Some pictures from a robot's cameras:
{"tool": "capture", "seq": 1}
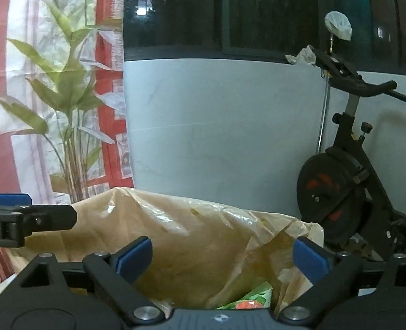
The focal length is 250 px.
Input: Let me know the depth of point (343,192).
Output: 104.7 centimeters
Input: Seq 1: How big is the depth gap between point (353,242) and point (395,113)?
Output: 15.8 centimeters
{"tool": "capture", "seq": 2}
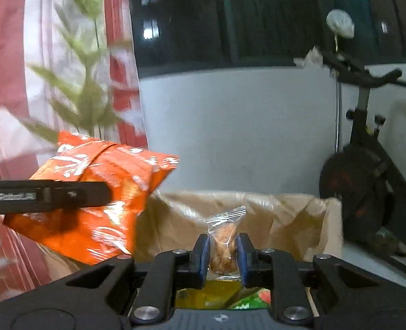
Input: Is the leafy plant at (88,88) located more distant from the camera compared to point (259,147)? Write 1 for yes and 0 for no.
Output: 0
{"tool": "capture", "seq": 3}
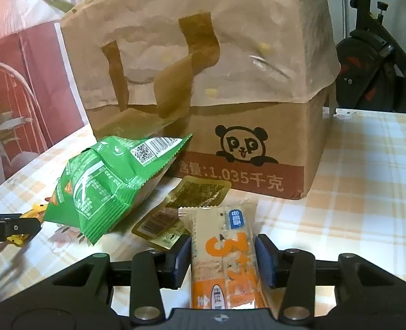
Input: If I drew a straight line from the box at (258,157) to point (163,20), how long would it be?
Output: 13.4 centimeters
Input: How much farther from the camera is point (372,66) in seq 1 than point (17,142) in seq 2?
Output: 70.1 centimeters
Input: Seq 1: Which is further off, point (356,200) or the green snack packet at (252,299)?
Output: Point (356,200)
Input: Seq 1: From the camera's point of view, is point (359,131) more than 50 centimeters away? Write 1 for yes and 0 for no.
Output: 1
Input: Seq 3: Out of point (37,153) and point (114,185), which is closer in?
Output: Point (114,185)
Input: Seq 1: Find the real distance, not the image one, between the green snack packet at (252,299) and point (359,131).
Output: 117.7 centimeters
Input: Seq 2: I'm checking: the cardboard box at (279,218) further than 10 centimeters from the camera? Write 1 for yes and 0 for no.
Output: 1
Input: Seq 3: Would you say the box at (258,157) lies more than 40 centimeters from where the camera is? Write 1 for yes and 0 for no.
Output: 0
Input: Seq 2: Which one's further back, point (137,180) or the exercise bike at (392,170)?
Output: The exercise bike at (392,170)
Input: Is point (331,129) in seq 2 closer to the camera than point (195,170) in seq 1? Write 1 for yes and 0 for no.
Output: 0
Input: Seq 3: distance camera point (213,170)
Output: 23.7 centimeters
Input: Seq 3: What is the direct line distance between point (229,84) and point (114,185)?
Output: 11.2 centimeters
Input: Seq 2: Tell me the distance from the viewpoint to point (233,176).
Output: 125.2 centimeters
